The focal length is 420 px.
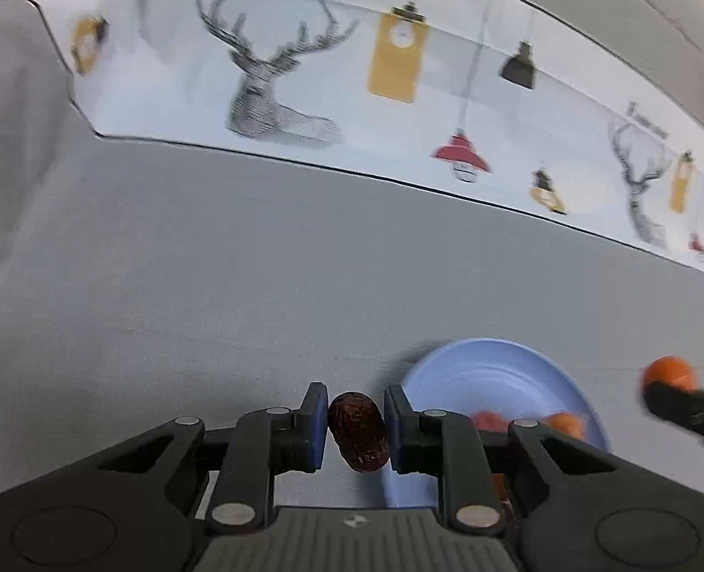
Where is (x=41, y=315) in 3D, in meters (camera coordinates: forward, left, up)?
(0.227, 0.215, -0.019)

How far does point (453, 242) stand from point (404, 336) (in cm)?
13.1

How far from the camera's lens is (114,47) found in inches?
13.82

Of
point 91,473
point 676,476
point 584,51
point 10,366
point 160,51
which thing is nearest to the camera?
point 91,473

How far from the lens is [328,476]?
230mm

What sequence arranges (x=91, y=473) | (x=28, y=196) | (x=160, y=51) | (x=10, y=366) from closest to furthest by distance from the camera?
(x=91, y=473)
(x=10, y=366)
(x=28, y=196)
(x=160, y=51)

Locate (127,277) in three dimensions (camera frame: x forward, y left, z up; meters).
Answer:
(0.269, 0.162, 0.006)

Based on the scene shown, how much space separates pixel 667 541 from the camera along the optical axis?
40 mm

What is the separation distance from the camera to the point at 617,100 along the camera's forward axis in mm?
508

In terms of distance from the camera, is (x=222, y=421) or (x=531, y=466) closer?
(x=531, y=466)

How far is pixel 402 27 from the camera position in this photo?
0.434 metres

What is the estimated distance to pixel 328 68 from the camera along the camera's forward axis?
1.437 feet

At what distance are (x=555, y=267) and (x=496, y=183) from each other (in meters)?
0.131

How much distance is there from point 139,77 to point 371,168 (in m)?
0.291

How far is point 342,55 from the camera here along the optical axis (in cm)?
43.7

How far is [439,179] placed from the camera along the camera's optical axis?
1.489 feet

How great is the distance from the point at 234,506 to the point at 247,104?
43.9 cm

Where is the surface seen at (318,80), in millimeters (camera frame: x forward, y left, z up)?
(439, 40, 238)

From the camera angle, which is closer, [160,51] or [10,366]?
[10,366]

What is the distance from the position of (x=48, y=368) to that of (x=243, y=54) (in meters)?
0.390

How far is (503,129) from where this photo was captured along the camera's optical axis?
0.499m

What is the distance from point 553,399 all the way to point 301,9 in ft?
1.599

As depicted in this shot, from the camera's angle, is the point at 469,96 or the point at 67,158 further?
the point at 469,96
